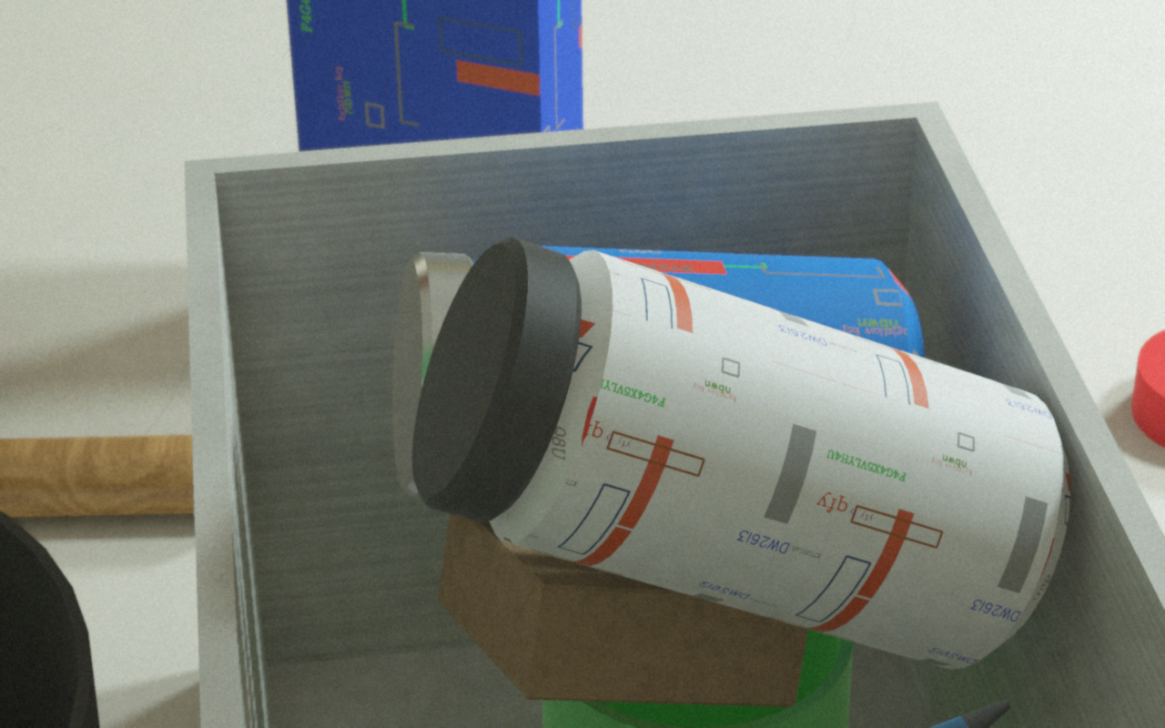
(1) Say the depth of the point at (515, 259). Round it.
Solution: 55 cm
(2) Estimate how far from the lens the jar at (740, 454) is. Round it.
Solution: 54 cm
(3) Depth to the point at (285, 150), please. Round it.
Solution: 103 cm
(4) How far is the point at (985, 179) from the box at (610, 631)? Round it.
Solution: 46 cm
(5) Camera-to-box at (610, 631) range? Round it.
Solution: 59 cm
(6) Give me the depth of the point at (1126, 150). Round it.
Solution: 102 cm
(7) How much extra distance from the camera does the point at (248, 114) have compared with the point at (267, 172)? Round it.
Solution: 37 cm
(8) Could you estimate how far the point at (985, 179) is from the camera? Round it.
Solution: 100 cm
